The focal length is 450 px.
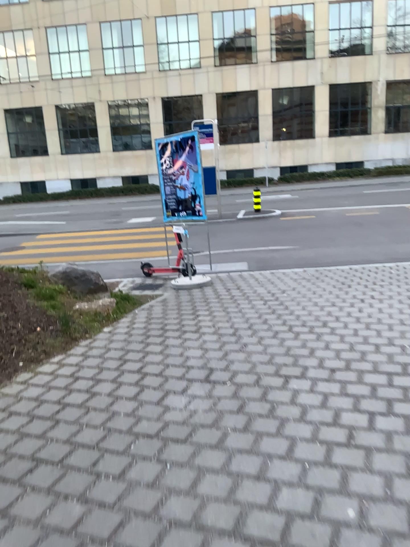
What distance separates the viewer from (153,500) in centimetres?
217

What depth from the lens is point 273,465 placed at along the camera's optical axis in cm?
236

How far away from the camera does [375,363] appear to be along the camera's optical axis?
351 centimetres

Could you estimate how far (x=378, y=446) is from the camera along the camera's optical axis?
96.9 inches

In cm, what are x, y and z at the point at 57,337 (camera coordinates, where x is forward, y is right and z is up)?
(445, -143, -68)

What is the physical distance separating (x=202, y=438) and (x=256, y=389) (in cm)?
71

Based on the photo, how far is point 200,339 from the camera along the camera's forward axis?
4367 millimetres

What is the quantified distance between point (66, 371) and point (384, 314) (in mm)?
3148

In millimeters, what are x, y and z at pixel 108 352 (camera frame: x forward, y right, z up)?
(4156, -869, -777)

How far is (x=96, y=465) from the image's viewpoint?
2.47m

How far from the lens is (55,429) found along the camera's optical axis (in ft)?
9.44

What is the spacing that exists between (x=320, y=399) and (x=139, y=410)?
1.22m

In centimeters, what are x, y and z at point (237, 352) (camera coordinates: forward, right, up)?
(398, 29, -74)

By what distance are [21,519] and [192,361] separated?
195 cm

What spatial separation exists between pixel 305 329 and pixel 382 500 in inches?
94.8

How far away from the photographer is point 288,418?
2.81 meters

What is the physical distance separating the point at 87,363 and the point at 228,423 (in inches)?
62.9

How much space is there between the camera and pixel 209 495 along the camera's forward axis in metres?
2.18
